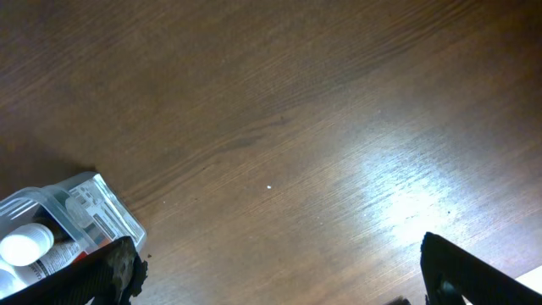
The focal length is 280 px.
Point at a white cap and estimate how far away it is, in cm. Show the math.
Position in the image: (27, 242)
Opposite edges: (16, 228), (37, 259)
Apparent span = √((37 - 16)² + (259 - 228)²) = 37 px
Physical span ≈ 3.0 cm
Depth = focal length × physical span / apparent span = 280 × 3.0 / 37 = 22.7 cm
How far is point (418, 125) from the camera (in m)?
0.340
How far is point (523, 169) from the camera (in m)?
0.362
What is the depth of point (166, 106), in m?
0.315
